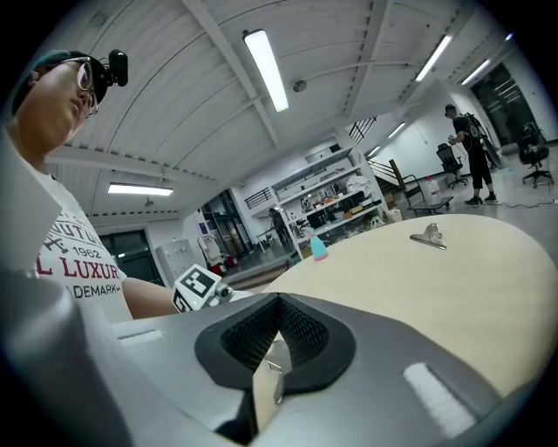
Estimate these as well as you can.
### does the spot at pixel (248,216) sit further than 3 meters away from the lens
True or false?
True

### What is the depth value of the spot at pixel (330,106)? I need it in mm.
2075 millimeters

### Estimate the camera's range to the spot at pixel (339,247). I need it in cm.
74.7 centimeters

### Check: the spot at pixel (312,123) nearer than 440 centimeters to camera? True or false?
True

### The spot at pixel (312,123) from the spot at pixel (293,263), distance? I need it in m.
3.293 meters

